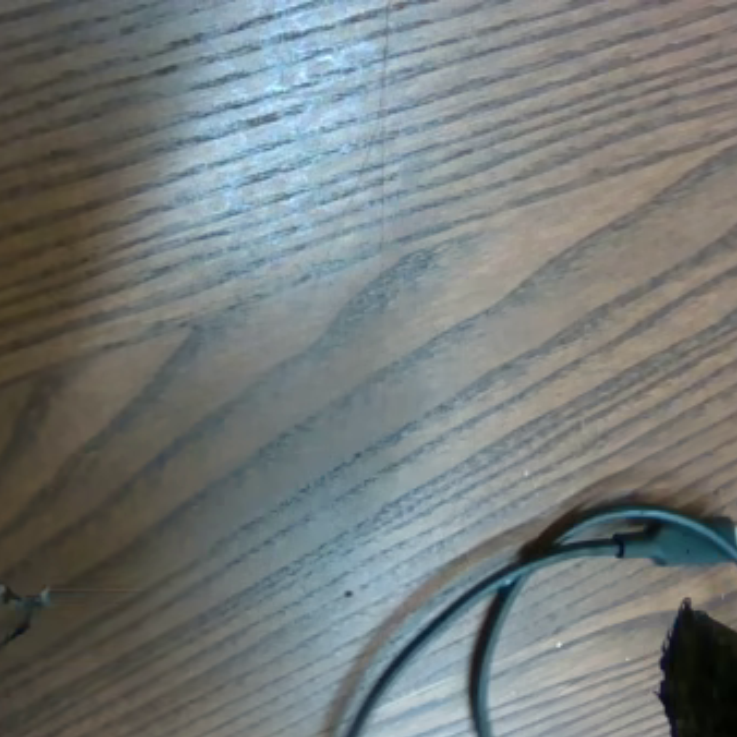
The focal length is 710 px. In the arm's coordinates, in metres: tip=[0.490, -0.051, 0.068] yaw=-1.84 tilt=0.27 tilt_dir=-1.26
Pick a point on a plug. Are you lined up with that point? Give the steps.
Plug: at (661, 544)
Spot straight below the gripper: (256, 445)
Error right in the image ≈ 0.112 m
Error up in the image ≈ -0.039 m
Image right, in the arm's axes = (cos(yaw), sin(yaw)) = (cos(-1.84), sin(-1.84)) = (-0.266, -0.964)
Image up, in the arm's axes = (-sin(yaw), cos(yaw)) = (0.964, -0.266)
Move = error right × image right + error up × image up = 0.112 × (-0.266, -0.964) + (-0.039) × (0.964, -0.266) = (-0.067, -0.098) m
New position = tip + move = (0.490, -0.051) + (-0.067, -0.098) = (0.423, -0.149) m
Length of the move = √((-0.067)² + (-0.098)²) = 0.119 m
Lined up (within 0.02 m)? 0.119 ≥ 0.02, so no
